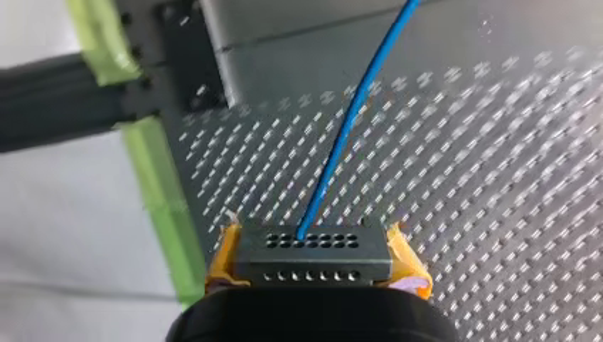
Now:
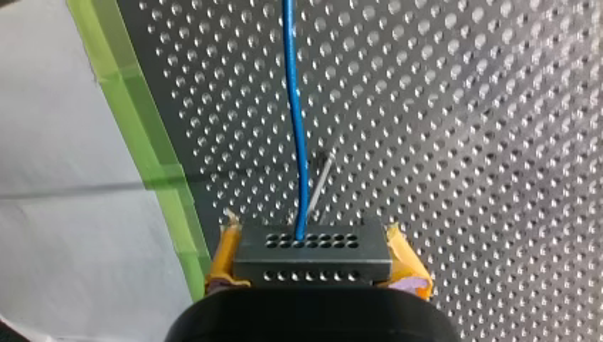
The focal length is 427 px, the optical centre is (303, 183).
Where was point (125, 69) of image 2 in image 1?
[171, 204]
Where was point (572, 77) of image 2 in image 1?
[586, 268]
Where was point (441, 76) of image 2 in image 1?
[458, 249]
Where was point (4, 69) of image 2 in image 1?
[66, 188]
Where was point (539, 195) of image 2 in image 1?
out of view
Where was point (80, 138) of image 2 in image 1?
[125, 254]
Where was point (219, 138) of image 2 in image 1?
hidden
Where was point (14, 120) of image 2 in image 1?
[70, 230]
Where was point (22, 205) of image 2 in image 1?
[67, 300]
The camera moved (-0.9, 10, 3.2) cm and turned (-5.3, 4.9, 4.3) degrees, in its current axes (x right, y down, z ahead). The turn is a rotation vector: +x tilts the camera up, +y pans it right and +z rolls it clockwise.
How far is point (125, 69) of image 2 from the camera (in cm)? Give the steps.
In image 1: (171, 204)
Lens distortion: small
With the camera's turn undone = (171, 204) rotated by (5.3, -4.9, -4.3) degrees = (131, 176)
Disparity in y = 176 - 69 = 107 px
Pixels from centre = 176 - 183 = -7 px
Depth = (focal length × move down - pixels from centre × move ahead) / disparity = (427 × 10 - (-7) × 3.2) / 107 = (4270 - (-22.4)) / 107 = 4292.4 / 107 = 40.1 cm
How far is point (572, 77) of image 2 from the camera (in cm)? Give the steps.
In image 1: (586, 268)
Lens distortion: small
With the camera's turn undone = (586, 268) rotated by (5.3, -4.9, -4.3) degrees = (537, 206)
Disparity in y = 206 - 77 = 129 px
Pixels from centre = 206 - 183 = 23 px
Depth = (focal length × move down - pixels from centre × move ahead) / disparity = (427 × 10 - 23 × 3.2) / 129 = (4270 - 73.6) / 129 = 4196.4 / 129 = 32.5 cm
